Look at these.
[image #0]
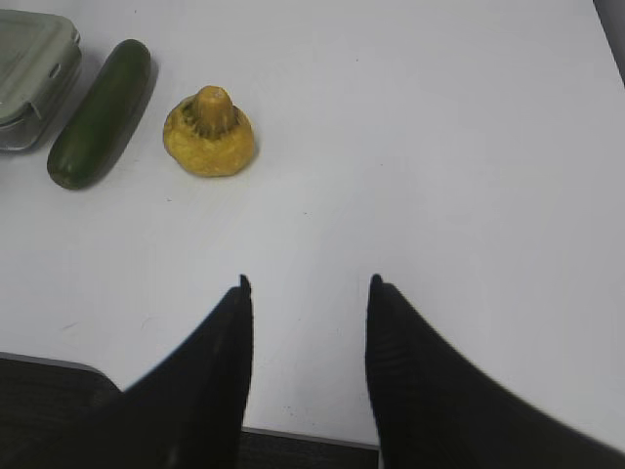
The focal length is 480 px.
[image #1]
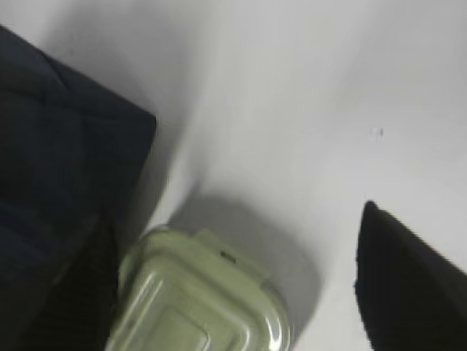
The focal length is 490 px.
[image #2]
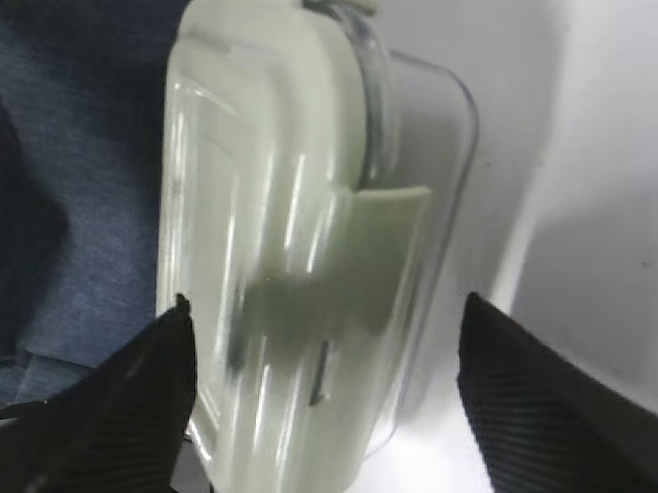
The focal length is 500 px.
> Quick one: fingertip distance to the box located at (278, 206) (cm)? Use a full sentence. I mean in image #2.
The distance separating the box located at (278, 206) from the fingertips is 3.6cm.
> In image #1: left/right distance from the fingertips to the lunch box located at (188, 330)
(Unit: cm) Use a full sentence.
The TCP must translate sideways to align with the lunch box located at (188, 330), by 2.3cm left.
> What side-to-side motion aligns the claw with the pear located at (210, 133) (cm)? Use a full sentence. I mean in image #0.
Laterally, the pear located at (210, 133) lies away from the gripper tips by 7.3cm left.
